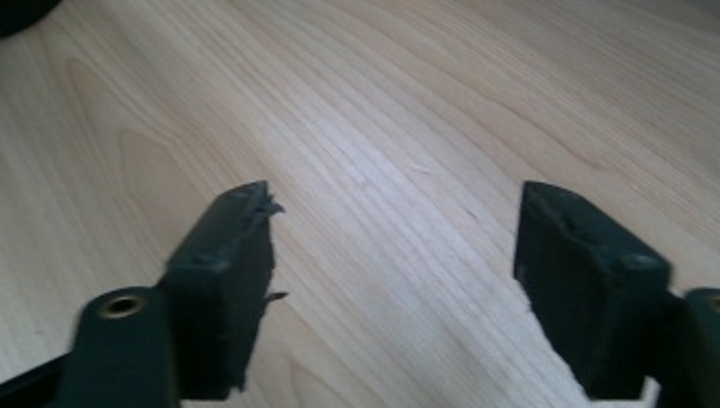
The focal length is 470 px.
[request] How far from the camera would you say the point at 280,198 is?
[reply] 7.2 inches, roughly.
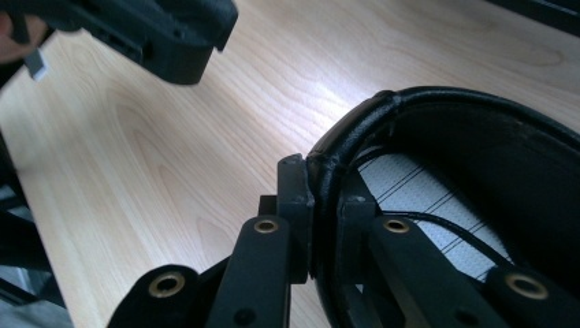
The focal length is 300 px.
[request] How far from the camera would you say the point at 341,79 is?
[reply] 8.2 inches, roughly.
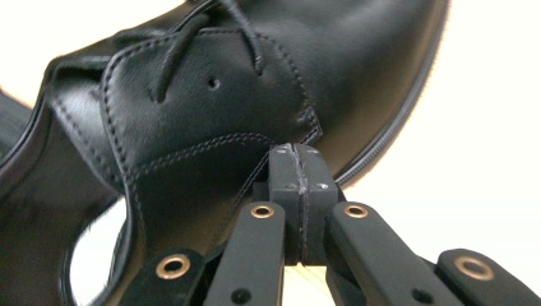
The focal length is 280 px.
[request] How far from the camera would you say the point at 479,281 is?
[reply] 2.1 inches, roughly.
